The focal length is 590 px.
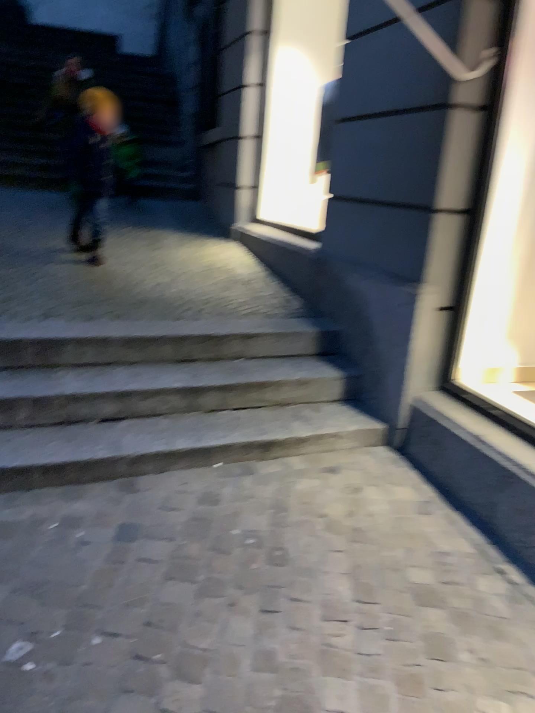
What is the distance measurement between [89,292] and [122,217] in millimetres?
704

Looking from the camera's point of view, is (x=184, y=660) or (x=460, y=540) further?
(x=460, y=540)

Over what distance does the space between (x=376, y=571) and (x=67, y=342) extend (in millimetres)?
1758

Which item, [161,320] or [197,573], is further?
[161,320]

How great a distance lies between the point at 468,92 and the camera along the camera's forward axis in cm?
235

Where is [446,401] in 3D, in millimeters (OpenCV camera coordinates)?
(792, 231, 2621)

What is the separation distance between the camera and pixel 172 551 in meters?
1.95

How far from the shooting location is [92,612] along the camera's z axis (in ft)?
5.47

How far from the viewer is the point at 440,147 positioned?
2.63 meters

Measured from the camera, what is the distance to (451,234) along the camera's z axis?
2625mm

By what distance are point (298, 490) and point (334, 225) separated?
4.14 feet

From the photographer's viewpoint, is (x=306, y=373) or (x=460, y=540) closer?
(x=460, y=540)

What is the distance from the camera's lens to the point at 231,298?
3762 millimetres

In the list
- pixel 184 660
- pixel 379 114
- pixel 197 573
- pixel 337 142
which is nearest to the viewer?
pixel 184 660

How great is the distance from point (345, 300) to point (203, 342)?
2.49 ft

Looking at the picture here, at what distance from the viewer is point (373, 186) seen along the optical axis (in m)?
2.73

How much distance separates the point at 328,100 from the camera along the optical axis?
299 centimetres

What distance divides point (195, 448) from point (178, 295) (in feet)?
4.86

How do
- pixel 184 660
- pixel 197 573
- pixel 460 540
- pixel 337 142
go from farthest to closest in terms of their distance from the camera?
1. pixel 337 142
2. pixel 460 540
3. pixel 197 573
4. pixel 184 660

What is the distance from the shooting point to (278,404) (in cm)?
287

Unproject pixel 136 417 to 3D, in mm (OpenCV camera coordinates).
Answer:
(-575, 306, 2629)

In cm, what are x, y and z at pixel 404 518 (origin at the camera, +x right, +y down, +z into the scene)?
(51, 63, 221)

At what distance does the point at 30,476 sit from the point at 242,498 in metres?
0.82
